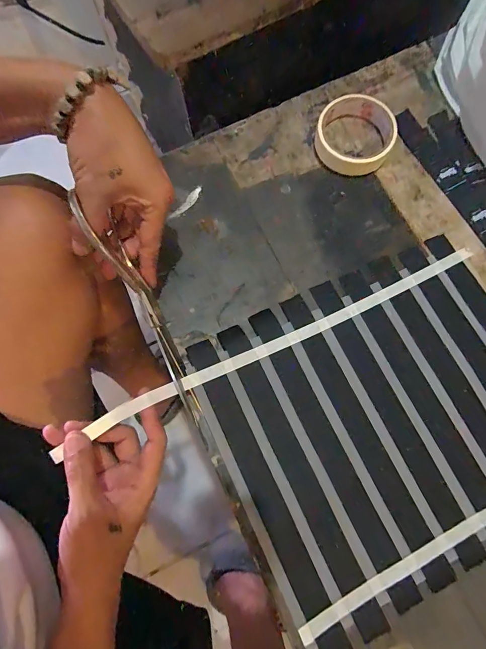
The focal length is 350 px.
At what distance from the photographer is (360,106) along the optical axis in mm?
418

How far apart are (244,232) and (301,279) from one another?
0.281ft

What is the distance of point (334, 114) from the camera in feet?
1.40

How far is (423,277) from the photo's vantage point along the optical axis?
380 millimetres

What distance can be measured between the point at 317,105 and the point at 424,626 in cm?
55.3

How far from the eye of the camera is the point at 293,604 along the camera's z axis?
308 millimetres

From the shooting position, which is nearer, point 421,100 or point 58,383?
point 58,383

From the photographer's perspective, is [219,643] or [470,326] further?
[219,643]

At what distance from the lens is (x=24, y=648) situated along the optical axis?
0.812 feet

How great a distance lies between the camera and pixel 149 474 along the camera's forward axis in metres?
0.30

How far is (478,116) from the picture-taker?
0.41 metres

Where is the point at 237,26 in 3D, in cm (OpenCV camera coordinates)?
(-0.7, -36.8, 43.2)

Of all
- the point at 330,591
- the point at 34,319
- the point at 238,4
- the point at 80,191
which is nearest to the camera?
the point at 80,191

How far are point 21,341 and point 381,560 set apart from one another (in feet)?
1.31

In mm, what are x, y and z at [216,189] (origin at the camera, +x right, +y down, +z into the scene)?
(-31, -159, 411)

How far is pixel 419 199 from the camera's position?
0.41 metres

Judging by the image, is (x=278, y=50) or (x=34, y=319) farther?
(x=278, y=50)

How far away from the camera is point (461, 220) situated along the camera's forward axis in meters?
0.40

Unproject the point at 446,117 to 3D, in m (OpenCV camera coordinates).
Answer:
(0.248, -0.251, 0.425)

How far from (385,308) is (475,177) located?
7.50 inches

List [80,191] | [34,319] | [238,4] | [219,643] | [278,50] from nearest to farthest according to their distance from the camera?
[80,191] < [34,319] < [238,4] < [278,50] < [219,643]

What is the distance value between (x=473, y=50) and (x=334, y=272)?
0.31 metres

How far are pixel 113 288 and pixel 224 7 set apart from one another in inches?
14.35
